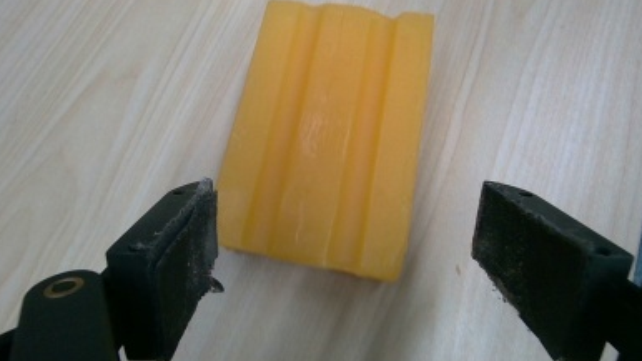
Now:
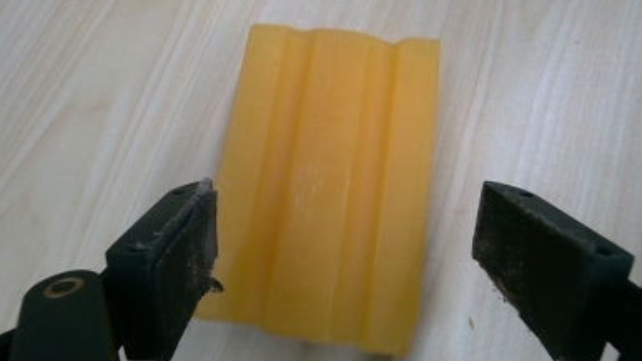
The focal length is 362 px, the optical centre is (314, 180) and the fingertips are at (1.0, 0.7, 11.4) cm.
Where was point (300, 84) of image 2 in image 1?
[309, 50]
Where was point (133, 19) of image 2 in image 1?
out of view
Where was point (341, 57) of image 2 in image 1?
[346, 29]
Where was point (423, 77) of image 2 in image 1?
[417, 45]
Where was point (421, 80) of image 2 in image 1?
[416, 48]
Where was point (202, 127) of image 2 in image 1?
[219, 94]
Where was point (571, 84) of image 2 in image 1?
[555, 63]
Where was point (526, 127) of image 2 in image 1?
[513, 100]
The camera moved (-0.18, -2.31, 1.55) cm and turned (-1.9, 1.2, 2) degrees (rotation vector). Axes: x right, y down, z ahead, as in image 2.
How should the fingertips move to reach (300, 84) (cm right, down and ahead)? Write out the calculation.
Match in image 1: (309, 50)
Lens distortion: small
Without the rotation = (309, 50) rotated by (1.9, -1.2, -2) degrees = (296, 37)
Disparity in y = 37 − 84 = -47 px
Pixels from centre = 37 − 180 = -143 px
Depth = (focal length × move down − pixels from centre × move ahead) / disparity = (362 × (-2.31) − (-143) × 1.55) / (-47) = (-836.22 − (-221.65)) / (-47) = -614.57 / (-47) = 13.1 cm
Right of the camera = (x − centre x) × depth / focal length = (300 − 314) × 13.1 / 362 = -0.5 cm
Down from the camera = (y − centre y) × depth / focal length = (84 − 180) × 13.1 / 362 = -3.5 cm
From the fingertips = (right, down, depth) − fingertips = (-0.5, -3.5, 13.1) − (1.0, 0.7, 11.4) = (-1.5, -4.2, 1.7) cm
Between the fingers? no
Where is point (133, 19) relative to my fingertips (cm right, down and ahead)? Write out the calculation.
Match in image 1: out of view, so can't triangulate
Depth by eye ≈ 17.6 cm
Right of the camera = (x − centre x) × depth / focal length = (133 − 314) × 17.6 / 362 = -8.8 cm
Down from the camera = (y − centre y) × depth / focal length = (19 − 180) × 17.6 / 362 = -7.8 cm
From the fingertips = (right, down, depth) − fingertips = (-8.8, -7.8, 17.6) − (1.0, 0.7, 11.4) = (-9.8, -8.5, 6.2) cm
Between the fingers? no
